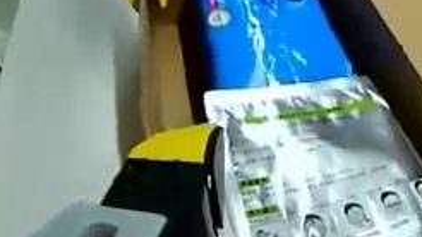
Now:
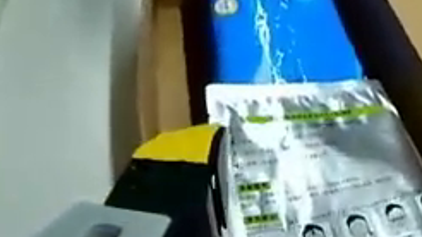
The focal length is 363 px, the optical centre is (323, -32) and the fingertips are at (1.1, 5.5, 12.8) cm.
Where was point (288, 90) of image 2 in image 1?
[282, 92]
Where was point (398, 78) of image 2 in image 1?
[386, 73]
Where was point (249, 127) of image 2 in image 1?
[247, 128]
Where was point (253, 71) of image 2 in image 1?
[248, 76]
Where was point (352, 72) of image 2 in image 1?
[342, 71]
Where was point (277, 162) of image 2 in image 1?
[274, 158]
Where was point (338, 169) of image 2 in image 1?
[334, 161]
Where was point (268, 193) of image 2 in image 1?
[268, 187]
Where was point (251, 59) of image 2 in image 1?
[245, 65]
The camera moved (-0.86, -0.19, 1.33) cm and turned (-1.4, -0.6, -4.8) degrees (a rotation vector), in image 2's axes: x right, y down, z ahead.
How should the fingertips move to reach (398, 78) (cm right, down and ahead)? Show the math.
Match in image 1: (386, 73)
Lens distortion: too large to triangulate
Estimated depth ≈ 21.7 cm
Right of the camera ≈ 4.7 cm
Down from the camera ≈ 6.9 cm
Offset = (right, down, depth) - fingertips = (4.7, 6.9, 21.7) - (1.1, 5.5, 12.8) = (3.6, 1.4, 8.9) cm
Between the fingers? no
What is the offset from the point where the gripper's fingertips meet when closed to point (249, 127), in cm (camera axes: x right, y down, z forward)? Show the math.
Match in image 1: (247, 128)
Lens distortion: large, but it mostly cancels out here
Corrected for the turn = (247, 128) rotated by (1.4, 0.6, 4.8) degrees = (239, 111)
Disparity in y = 111 - 127 = -16 px
Pixels from centre = 111 - (-32) = 143 px
Depth = (focal length × move down - pixels from centre × move ahead) / disparity = (363 × (-0.19) - 143 × 1.33) / (-16) = (-68.97 - 190.19) / (-16) = -259.16 / (-16) = 16.2 cm
Right of the camera ≈ -3.6 cm
Down from the camera ≈ 7.8 cm
Offset = (right, down, depth) - fingertips = (-3.6, 7.8, 16.2) - (1.1, 5.5, 12.8) = (-4.7, 2.3, 3.4) cm
Between the fingers? no
